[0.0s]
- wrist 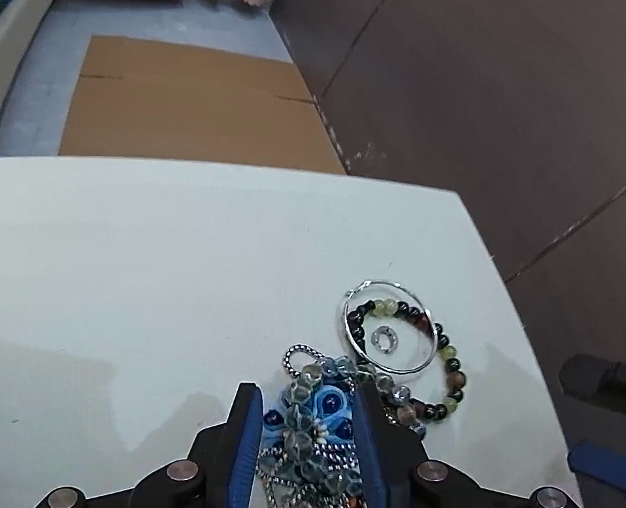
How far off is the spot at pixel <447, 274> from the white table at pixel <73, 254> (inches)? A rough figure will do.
roughly 8 inches
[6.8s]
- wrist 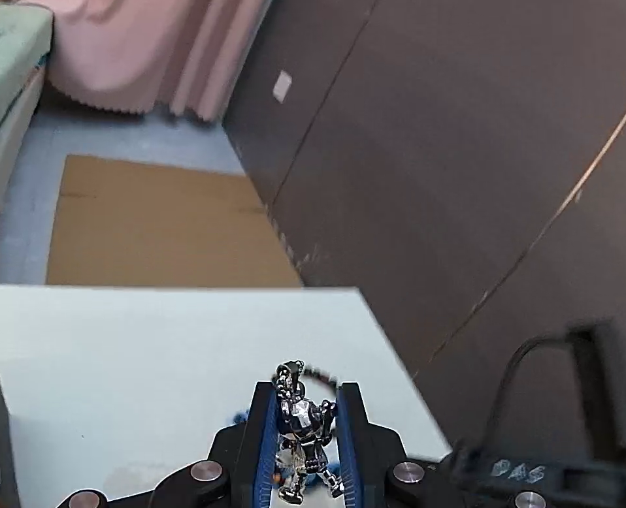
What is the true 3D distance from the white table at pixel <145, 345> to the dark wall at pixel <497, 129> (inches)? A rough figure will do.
About 26 inches, straight-line.
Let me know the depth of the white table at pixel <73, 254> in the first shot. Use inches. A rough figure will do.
Around 6 inches.
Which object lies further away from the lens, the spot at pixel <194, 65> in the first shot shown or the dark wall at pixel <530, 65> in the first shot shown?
It's the spot at pixel <194, 65> in the first shot shown.
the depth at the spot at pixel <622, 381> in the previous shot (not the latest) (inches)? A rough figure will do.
Approximately 4 inches.
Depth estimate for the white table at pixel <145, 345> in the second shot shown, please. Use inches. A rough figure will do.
10 inches.
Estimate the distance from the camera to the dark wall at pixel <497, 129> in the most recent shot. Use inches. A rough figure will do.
25 inches.
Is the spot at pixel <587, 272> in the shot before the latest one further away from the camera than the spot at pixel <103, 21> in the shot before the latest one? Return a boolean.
False
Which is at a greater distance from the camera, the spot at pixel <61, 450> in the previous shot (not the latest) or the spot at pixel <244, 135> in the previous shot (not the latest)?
The spot at pixel <244, 135> in the previous shot (not the latest) lies farther out.
